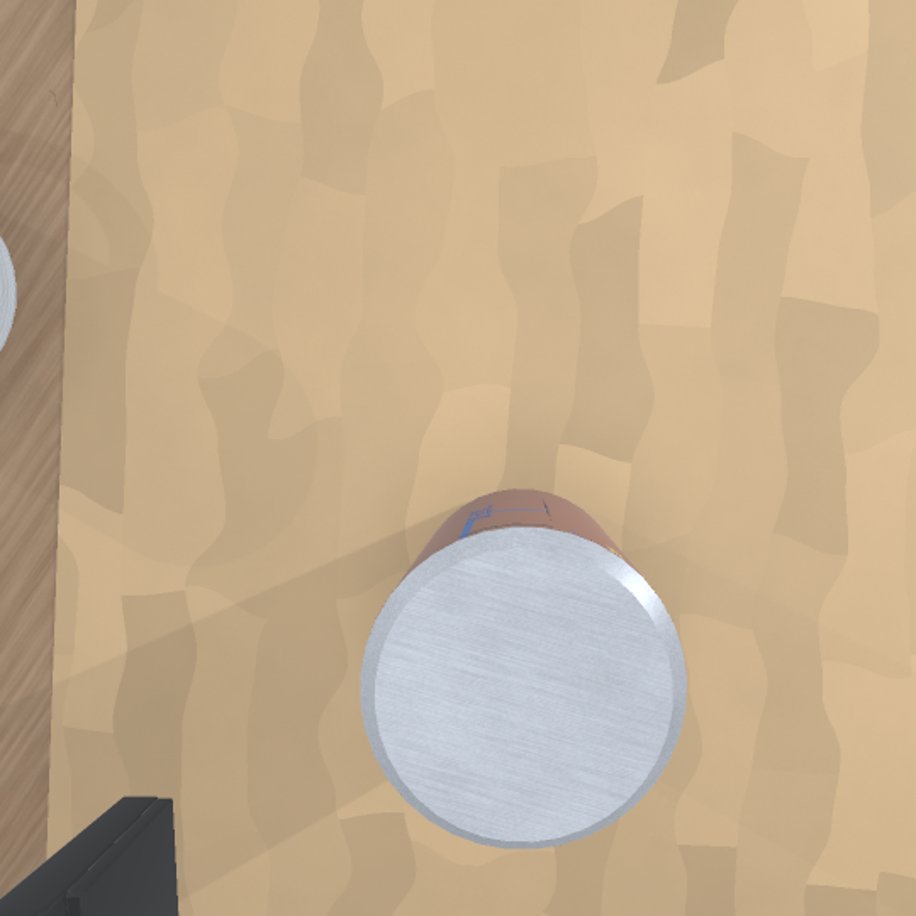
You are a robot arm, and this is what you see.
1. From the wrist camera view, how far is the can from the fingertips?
The can sits 57 millimetres from the gripper's fingertips.
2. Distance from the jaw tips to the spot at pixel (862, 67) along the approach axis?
The approach depth from the fingertips to the spot at pixel (862, 67) is about 175 millimetres.
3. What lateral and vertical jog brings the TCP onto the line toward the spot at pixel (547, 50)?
The planar move that aligns the end effector with the spot at pixel (547, 50) is 2 millimetres to the right and 193 millimetres up.
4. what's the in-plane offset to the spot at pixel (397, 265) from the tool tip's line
The sideways and vertical offset from the gripper's axis to the spot at pixel (397, 265) is 52 millimetres to the left and 117 millimetres up.
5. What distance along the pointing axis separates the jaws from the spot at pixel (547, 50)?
Measured along the approach axis, the fingertips are short of the spot at pixel (547, 50) by 171 millimetres.
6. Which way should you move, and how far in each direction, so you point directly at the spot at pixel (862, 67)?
You point straight at the spot at pixel (862, 67) after moving 114 millimetres to the right and 188 millimetres up.
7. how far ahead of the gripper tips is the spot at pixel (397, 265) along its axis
For the fingertips to be even with the spot at pixel (397, 265), the arm must advance 168 millimetres.
